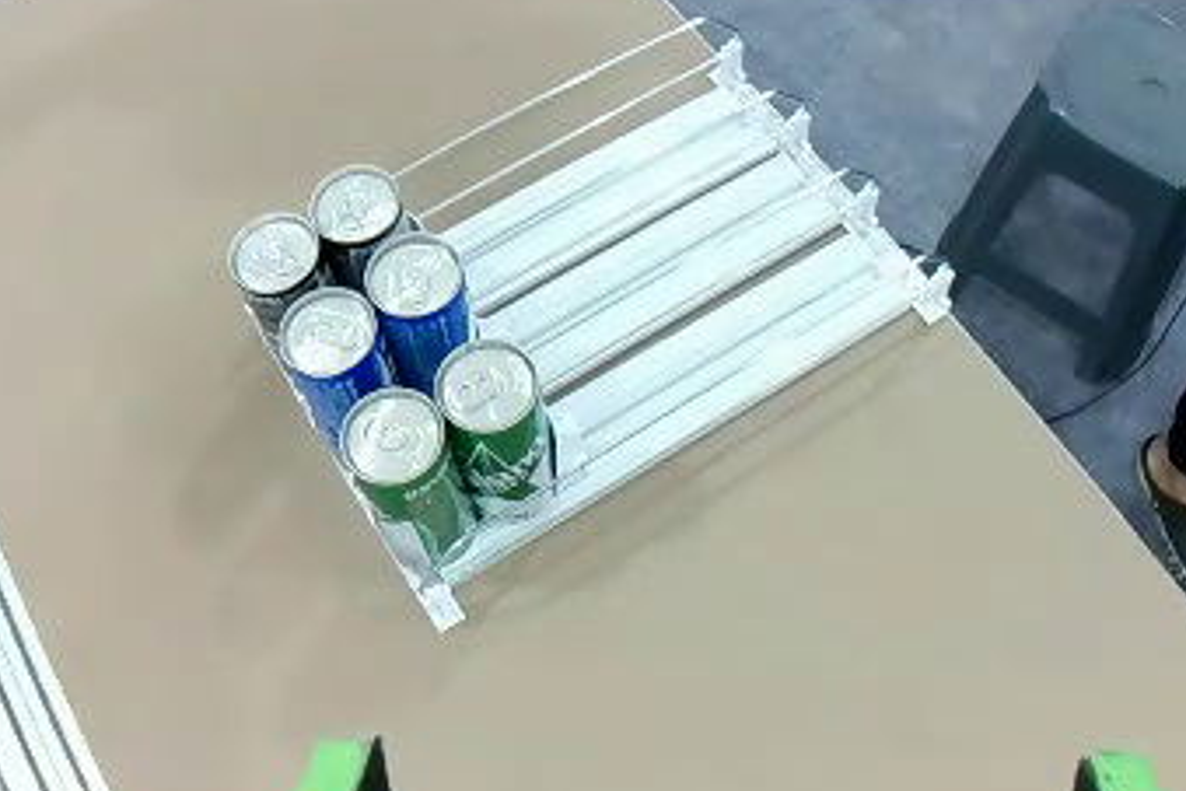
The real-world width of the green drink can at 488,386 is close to 4.7 centimetres.
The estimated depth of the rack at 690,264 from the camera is 80.4 centimetres.
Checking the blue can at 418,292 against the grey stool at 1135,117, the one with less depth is the blue can.
